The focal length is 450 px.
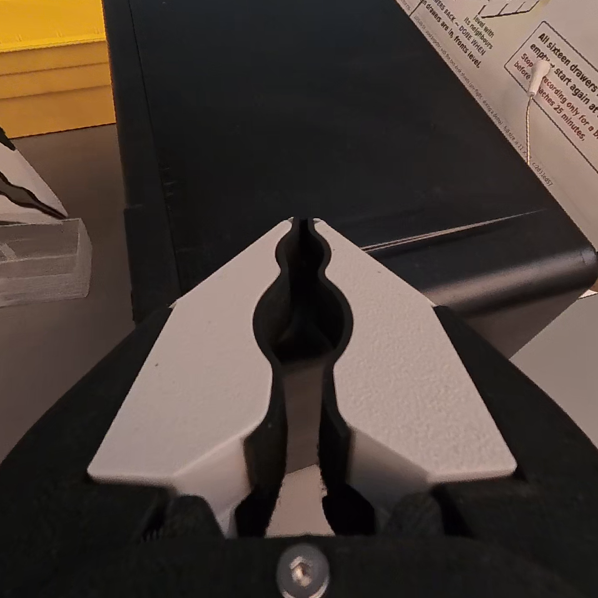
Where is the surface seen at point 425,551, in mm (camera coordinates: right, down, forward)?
(15, 29, 54)

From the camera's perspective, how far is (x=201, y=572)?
53 mm

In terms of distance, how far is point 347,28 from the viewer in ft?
0.73

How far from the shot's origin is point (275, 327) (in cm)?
11.0

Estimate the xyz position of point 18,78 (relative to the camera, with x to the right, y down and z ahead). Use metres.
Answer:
(-0.259, -0.207, 0.403)

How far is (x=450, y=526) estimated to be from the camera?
62mm

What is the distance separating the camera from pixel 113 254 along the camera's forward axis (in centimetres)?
40.0

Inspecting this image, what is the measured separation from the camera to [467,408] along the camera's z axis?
75mm

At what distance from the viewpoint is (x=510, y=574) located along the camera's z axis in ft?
0.17

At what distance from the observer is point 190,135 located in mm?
176

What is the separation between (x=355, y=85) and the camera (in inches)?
7.82

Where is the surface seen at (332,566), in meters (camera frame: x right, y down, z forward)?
(0.004, 0.030, 0.054)
